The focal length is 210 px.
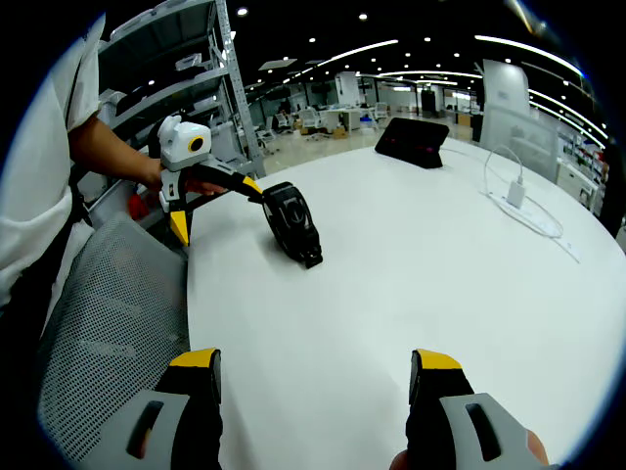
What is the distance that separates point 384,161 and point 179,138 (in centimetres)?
45.6

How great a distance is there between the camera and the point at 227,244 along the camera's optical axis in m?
0.31

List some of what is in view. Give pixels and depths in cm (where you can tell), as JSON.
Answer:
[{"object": "tape measure", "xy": [294, 220], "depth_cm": 23.8}, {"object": "grey mesh chair", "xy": [109, 324]}]

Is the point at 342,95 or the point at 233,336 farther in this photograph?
the point at 342,95

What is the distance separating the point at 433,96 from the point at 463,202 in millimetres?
6160

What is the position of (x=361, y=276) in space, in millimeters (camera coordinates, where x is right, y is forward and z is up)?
(47, 214, -28)

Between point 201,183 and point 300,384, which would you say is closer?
point 300,384

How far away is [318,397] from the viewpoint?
130 millimetres

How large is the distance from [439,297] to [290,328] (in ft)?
0.49

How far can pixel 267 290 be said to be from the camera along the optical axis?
0.22 meters

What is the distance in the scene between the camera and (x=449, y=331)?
0.478 ft

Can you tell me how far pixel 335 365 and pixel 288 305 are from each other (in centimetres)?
7.9

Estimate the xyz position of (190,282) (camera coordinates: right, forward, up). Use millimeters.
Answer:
(-181, 255, -47)

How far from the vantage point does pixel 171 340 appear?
0.20 meters

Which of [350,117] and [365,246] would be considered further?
[350,117]

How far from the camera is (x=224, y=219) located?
1.270 feet

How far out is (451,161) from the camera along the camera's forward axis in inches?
17.06

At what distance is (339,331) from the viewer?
0.17m
